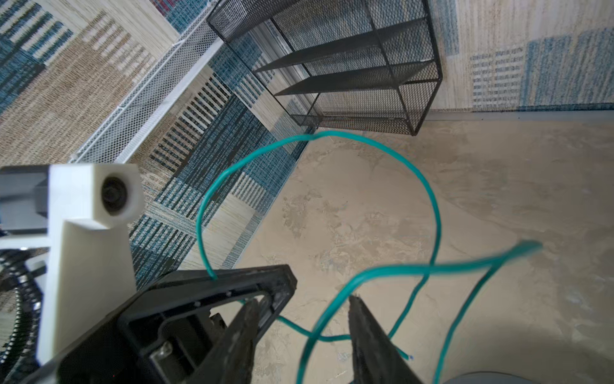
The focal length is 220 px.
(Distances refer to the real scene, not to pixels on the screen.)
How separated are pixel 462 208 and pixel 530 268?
10.4cm

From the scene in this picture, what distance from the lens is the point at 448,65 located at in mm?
398

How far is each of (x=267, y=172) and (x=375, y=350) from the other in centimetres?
64.9

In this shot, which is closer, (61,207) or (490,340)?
(61,207)

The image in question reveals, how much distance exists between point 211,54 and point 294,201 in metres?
0.36

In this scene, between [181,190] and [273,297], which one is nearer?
[273,297]

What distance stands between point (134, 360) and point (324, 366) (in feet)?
1.12

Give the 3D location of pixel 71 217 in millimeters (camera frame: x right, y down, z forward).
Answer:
(-107, 12, 99)

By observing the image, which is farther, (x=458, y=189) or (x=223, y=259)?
(x=223, y=259)

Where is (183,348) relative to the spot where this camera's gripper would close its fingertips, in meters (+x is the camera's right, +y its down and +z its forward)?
(-0.059, 0.024, 0.014)

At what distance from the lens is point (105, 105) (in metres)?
0.42

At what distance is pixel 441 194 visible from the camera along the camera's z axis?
378mm

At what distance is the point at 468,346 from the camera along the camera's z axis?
27.1 cm

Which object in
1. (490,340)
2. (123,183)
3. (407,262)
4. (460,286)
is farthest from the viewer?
(407,262)

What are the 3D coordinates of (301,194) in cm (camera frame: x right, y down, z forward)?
(-0.7, 1.4, 58.9)

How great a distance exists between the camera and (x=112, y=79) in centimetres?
42.2

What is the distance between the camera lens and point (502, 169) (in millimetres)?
343

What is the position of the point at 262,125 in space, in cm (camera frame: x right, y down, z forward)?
(-12.4, -17.8, 64.7)

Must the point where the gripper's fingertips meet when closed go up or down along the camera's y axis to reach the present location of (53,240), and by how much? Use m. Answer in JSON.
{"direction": "up", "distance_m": 0.029}

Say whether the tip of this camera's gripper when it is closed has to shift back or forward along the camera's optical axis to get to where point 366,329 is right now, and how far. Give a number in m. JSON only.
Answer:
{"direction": "back", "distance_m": 0.021}

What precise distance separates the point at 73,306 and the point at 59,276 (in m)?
0.02

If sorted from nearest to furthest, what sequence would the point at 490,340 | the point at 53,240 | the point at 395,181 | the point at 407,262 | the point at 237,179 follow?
the point at 53,240
the point at 490,340
the point at 407,262
the point at 395,181
the point at 237,179

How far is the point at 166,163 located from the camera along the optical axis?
0.51 meters

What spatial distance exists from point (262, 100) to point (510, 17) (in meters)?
0.53

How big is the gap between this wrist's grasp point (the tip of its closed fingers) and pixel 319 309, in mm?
351

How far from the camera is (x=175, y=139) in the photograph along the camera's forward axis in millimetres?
513

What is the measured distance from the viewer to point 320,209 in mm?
523
